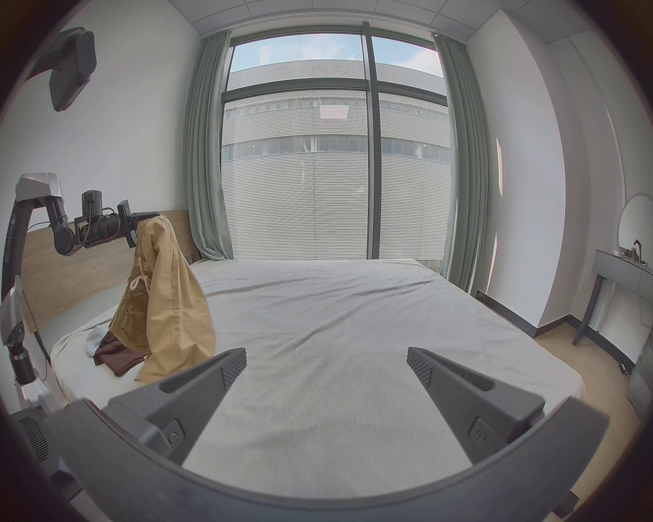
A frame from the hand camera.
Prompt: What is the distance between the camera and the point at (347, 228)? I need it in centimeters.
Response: Somewhere near 157.3 centimeters.

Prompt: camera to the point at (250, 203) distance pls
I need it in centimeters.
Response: The depth is 149.4 centimeters.

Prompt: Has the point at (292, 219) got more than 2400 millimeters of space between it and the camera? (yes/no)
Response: No.

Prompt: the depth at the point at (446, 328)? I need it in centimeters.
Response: Maybe 53.5 centimeters.

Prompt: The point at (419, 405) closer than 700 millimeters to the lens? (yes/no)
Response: Yes.

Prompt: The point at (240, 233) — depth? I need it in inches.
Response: About 61.2 inches.

